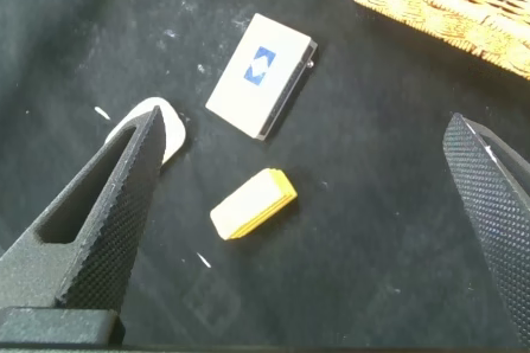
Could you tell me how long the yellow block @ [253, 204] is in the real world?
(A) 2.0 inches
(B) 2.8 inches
(B) 2.8 inches
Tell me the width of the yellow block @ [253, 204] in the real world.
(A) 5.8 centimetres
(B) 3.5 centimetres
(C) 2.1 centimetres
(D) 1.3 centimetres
(B) 3.5 centimetres
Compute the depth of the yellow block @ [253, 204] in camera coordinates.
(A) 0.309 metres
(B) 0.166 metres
(A) 0.309 metres
